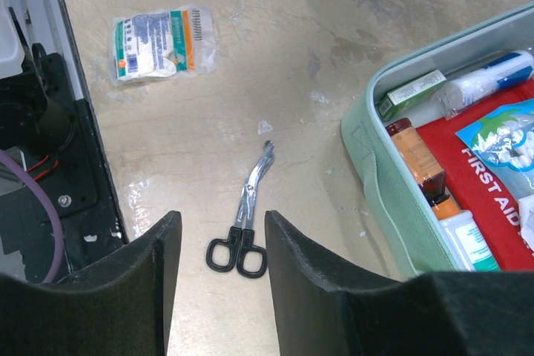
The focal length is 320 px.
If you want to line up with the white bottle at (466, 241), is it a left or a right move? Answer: I'd say right.
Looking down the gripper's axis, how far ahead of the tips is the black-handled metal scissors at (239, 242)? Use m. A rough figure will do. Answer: Something like 0.08 meters.
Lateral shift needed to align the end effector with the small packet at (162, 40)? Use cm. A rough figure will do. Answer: 8 centimeters left, approximately.
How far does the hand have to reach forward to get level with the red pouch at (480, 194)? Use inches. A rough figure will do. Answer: Estimated 4 inches.
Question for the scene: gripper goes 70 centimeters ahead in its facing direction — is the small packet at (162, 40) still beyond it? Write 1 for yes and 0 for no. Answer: 0
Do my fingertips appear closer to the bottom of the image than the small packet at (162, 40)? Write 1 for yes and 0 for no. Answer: 1.
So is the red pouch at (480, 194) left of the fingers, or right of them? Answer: That's right.
